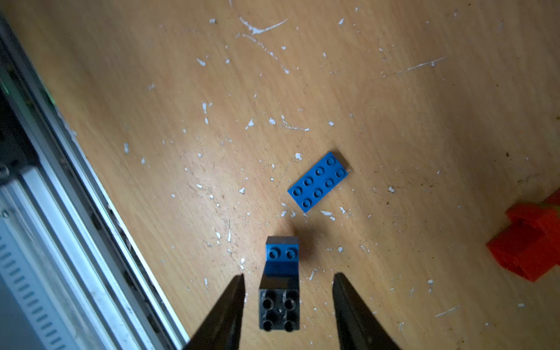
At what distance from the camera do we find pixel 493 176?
8.93 inches

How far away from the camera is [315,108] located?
229 millimetres

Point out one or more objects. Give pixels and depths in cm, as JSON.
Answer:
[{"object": "loose blue brick", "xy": [318, 181], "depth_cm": 21.6}, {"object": "black brick", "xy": [279, 305], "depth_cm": 14.4}]

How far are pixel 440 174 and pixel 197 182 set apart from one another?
0.948 feet

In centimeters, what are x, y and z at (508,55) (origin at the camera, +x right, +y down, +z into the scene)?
(24.9, -12.2, 21.6)

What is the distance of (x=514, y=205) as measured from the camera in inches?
8.99

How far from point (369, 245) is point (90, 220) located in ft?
1.177

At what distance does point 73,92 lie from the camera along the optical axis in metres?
0.238

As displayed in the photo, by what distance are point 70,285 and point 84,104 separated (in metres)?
0.218

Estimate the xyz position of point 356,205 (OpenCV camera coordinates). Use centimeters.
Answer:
(8.8, 3.6, 23.5)

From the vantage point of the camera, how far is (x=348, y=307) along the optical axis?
0.071m

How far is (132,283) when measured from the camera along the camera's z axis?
0.273 meters

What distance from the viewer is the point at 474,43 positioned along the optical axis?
8.53 inches

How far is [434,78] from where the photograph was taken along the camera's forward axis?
22.1cm

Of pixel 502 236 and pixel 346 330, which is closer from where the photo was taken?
pixel 346 330

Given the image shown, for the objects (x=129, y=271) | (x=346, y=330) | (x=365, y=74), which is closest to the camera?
(x=346, y=330)

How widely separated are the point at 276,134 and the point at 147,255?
218 mm
